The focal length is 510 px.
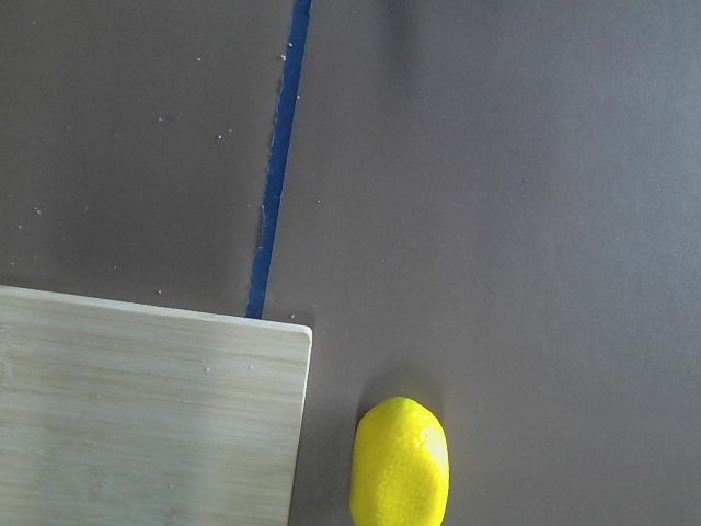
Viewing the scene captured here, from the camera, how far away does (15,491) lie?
0.291m

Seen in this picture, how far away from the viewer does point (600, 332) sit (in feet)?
1.004

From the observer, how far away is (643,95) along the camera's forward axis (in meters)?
0.291

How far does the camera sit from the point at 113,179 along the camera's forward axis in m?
0.287

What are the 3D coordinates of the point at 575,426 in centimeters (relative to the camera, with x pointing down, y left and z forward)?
(10.2, -13.8, 31.2)

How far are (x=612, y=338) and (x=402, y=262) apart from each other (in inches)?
5.38

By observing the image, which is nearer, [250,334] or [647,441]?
[250,334]

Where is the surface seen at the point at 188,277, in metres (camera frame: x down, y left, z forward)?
(0.010, 0.095, 0.294)

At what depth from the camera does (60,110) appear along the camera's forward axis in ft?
0.925

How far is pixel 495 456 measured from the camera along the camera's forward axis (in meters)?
0.312

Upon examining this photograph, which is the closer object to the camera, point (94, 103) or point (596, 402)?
point (94, 103)

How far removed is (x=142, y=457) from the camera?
29.1 cm

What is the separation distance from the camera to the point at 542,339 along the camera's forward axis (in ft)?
1.002

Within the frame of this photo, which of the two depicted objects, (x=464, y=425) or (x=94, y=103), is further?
(x=464, y=425)

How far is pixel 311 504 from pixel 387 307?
0.429 feet

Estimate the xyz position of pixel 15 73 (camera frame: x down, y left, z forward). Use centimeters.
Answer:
(-10.4, 18.6, 27.9)

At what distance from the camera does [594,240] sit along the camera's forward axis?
300 millimetres

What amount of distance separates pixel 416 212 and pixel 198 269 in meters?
0.131

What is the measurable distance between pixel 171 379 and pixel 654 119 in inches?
12.41

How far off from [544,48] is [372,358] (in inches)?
8.02

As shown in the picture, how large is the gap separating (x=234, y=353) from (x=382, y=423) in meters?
0.092
